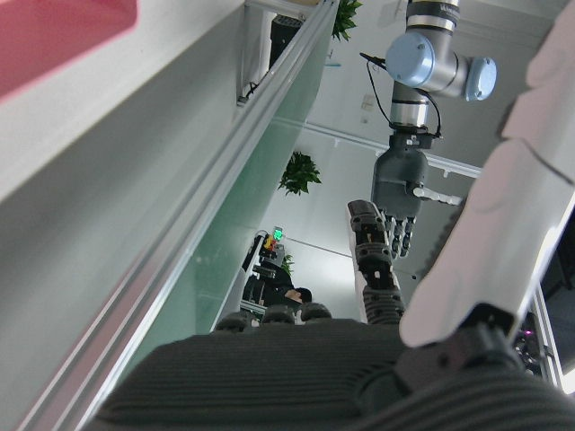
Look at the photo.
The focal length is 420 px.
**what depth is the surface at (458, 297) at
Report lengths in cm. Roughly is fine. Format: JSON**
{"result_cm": 7}

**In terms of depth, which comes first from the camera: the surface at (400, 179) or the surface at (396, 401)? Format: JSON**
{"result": "surface at (396, 401)"}

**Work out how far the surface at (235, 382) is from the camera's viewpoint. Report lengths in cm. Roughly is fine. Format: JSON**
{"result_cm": 8}

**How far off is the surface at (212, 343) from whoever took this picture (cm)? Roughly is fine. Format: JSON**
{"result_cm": 9}

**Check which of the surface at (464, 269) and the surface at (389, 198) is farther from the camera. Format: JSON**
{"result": "surface at (389, 198)"}

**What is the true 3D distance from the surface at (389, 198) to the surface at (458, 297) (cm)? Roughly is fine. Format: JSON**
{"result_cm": 63}

